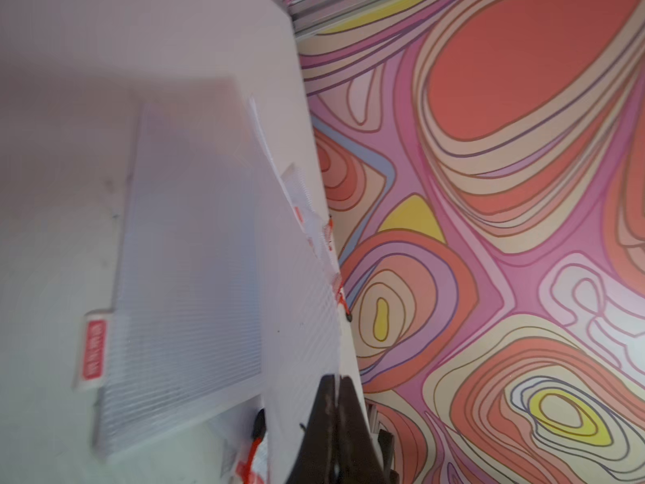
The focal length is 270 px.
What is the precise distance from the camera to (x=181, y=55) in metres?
0.19

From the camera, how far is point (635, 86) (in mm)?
337

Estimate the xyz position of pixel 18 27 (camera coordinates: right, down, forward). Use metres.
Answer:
(-0.125, -0.083, 0.115)

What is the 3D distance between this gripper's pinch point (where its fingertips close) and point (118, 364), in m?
0.11

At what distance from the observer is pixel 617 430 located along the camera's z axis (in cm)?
46.4

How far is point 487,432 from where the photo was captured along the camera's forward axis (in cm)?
54.9

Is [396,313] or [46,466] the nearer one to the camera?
[46,466]

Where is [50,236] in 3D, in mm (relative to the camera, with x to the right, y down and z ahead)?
(-114, -2, 118)

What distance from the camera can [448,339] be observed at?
518mm

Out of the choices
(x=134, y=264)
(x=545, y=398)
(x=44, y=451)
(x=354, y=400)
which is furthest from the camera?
(x=545, y=398)

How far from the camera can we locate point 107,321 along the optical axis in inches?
5.29

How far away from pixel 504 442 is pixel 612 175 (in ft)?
1.67

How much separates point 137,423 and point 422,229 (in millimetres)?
446

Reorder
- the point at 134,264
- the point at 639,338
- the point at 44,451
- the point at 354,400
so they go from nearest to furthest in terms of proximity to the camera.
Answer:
1. the point at 354,400
2. the point at 44,451
3. the point at 134,264
4. the point at 639,338

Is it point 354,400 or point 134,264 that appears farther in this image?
point 134,264

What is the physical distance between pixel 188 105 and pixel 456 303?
49.5cm

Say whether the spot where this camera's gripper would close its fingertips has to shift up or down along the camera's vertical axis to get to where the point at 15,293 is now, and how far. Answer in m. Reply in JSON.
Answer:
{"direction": "up", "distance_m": 0.031}

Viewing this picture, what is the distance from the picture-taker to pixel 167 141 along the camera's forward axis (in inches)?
6.87

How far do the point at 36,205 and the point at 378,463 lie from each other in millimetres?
154

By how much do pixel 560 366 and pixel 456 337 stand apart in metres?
0.17

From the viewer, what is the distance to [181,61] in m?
0.19

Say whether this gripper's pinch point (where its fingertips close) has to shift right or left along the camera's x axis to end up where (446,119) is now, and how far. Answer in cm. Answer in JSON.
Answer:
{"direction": "right", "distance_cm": 19.4}

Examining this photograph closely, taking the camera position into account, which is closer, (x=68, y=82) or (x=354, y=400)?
(x=354, y=400)

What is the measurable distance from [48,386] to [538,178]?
1.787 feet

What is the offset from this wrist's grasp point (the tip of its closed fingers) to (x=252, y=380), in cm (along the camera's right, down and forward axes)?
(-6.0, 5.6, 12.7)

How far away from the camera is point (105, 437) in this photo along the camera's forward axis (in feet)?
0.42

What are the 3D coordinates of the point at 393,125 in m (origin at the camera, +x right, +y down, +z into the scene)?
(0.120, -0.183, 0.448)
